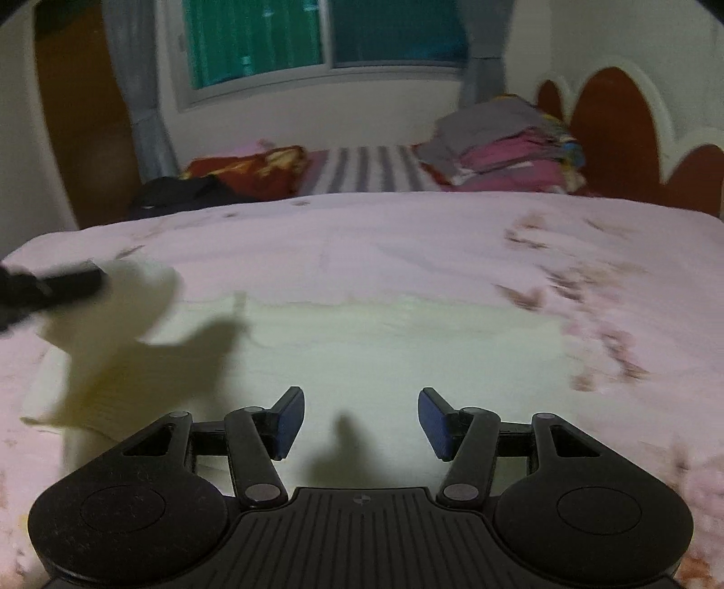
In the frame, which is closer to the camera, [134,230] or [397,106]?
[134,230]

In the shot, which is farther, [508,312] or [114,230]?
[114,230]

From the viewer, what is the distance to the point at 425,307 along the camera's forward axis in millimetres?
269

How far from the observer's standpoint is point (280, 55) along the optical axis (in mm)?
1327

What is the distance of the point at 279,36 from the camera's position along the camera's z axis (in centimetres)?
125.4

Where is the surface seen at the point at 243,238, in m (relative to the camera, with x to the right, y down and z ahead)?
(-0.135, -0.090, 0.377)

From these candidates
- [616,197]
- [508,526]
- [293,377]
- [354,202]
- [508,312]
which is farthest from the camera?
[616,197]

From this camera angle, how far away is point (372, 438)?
18.6cm

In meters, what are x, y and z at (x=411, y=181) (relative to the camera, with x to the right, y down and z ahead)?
(0.207, -0.495, 1.169)

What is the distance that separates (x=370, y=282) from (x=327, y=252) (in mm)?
69

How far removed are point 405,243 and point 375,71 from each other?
1549 millimetres

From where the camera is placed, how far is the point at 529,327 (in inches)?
9.52

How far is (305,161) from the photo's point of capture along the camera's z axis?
53.23 inches

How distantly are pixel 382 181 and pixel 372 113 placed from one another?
62.4 centimetres

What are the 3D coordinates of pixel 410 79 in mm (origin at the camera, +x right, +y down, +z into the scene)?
(278, -1200, 1382)

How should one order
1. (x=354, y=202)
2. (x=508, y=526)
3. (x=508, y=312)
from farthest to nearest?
(x=354, y=202) → (x=508, y=312) → (x=508, y=526)

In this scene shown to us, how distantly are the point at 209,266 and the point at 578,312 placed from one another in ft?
1.232

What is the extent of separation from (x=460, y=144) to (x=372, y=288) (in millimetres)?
1151

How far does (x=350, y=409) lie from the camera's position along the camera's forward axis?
202 millimetres

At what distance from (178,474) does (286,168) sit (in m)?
1.187

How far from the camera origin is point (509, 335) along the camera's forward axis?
23.8 centimetres

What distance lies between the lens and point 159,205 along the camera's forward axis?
3.058ft

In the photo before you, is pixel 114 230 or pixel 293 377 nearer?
pixel 293 377
